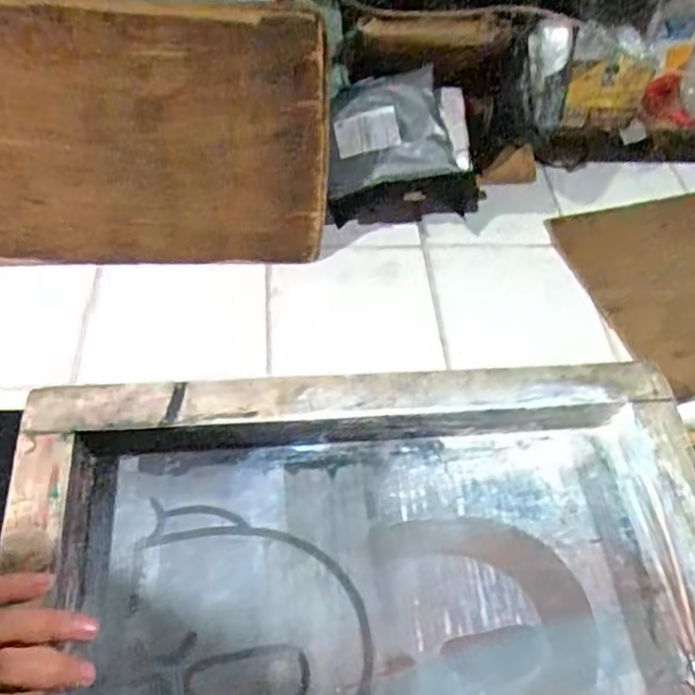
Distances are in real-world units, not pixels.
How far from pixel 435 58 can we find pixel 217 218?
63.1cm

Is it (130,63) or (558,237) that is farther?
(558,237)

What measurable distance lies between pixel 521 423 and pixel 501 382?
0.120ft

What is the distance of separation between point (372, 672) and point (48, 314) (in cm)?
147.7

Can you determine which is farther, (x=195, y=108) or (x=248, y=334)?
(x=248, y=334)

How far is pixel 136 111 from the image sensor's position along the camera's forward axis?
4.434ft

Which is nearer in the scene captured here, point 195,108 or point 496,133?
point 195,108

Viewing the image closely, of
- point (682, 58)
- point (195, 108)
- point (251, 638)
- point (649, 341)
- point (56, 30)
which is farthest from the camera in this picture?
point (682, 58)

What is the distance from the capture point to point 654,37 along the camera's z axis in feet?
5.390

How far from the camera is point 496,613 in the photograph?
1.472ft

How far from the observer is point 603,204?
1901mm

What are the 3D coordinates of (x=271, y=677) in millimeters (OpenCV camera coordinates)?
(-48, 207, 418)

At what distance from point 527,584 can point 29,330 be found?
1504 mm

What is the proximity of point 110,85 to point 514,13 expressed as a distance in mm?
866

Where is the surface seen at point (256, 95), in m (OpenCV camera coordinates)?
(-0.184, -0.509, 1.348)

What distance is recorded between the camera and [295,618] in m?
0.438

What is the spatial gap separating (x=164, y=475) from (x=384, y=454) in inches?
6.49

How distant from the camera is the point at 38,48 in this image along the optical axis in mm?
1207

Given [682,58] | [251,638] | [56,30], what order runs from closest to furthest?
1. [251,638]
2. [56,30]
3. [682,58]

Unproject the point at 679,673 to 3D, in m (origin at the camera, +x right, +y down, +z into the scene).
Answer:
(0.215, 0.212, 0.433)

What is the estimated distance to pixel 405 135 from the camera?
168.2cm

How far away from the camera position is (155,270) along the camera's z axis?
1.672 metres

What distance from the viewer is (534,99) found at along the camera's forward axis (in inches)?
61.45
